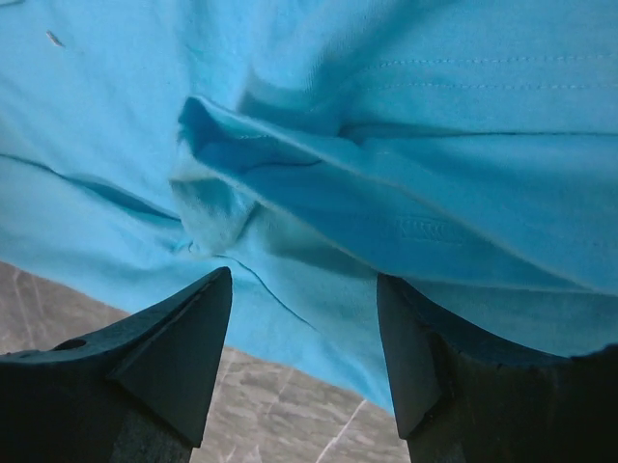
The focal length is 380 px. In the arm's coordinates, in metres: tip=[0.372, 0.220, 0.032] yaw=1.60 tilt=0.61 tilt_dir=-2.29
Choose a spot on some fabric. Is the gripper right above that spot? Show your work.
Fabric: pixel (312, 147)
Spot straight below the gripper: (315, 263)
Offset right in the image ≈ 0.007 m
Offset up in the image ≈ 0.054 m
Image right, in the arm's axes = (cos(yaw), sin(yaw)) = (cos(1.60), sin(1.60)) = (-0.029, 1.000)
Image up, in the arm's axes = (-sin(yaw), cos(yaw)) = (-1.000, -0.029)
Move = offset right · image right + offset up · image up = 0.007 · (-0.029, 1.000) + 0.054 · (-1.000, -0.029) = (-0.054, 0.005) m
Target = tip + move = (0.372, 0.220) + (-0.054, 0.005) = (0.318, 0.225) m
Length of the move = √((-0.054)² + 0.005²) = 0.054 m
Lined up (within 0.02 m)? 0.054 ≥ 0.02, so no
